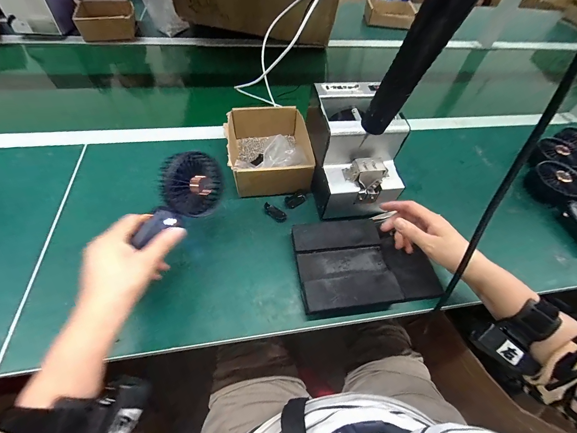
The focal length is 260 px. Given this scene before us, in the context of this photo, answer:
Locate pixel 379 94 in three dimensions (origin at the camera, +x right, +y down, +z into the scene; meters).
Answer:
(0.108, -0.144, 0.304)

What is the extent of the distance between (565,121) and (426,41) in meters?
0.79

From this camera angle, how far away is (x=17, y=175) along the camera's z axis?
484 mm

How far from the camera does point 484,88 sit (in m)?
1.10

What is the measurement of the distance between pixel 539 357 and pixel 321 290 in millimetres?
270

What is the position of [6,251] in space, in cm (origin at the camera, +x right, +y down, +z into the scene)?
(-45.0, 5.7, 41.0)

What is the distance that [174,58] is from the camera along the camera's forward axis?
35.75 inches

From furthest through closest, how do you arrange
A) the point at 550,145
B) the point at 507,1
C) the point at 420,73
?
the point at 507,1 → the point at 550,145 → the point at 420,73

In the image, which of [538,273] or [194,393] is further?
[194,393]

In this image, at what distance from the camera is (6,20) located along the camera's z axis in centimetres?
74.5

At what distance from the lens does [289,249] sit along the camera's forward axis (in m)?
0.42

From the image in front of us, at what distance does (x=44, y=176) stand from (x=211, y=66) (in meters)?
0.66

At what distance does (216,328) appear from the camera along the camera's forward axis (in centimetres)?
36.2

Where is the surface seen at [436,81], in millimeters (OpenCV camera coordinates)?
(660, -601, 1148)

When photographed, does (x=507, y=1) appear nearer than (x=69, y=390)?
No

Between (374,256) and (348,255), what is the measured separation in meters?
0.04

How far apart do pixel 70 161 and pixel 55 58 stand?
0.54 m

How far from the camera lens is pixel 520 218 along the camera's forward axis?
51.3cm

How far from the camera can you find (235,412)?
0.46 meters

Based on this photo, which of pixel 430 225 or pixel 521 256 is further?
pixel 521 256

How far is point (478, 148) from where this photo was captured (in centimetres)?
60.0

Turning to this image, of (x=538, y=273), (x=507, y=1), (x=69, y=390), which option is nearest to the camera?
(x=69, y=390)

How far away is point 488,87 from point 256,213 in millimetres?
1211
